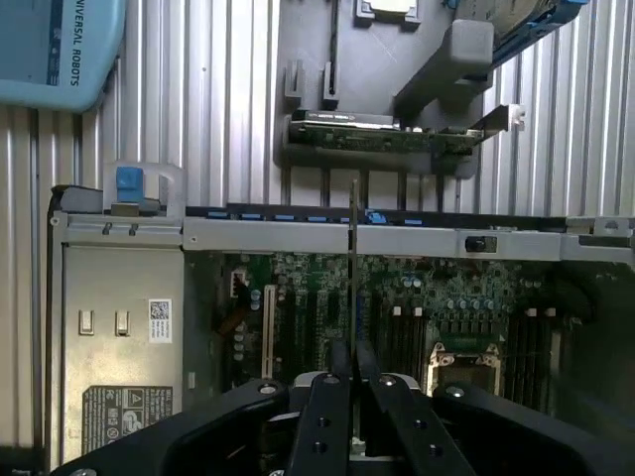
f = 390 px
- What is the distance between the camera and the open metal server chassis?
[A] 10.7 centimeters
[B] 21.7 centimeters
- [B]
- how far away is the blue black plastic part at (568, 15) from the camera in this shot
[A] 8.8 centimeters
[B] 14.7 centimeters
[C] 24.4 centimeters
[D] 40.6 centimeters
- [C]
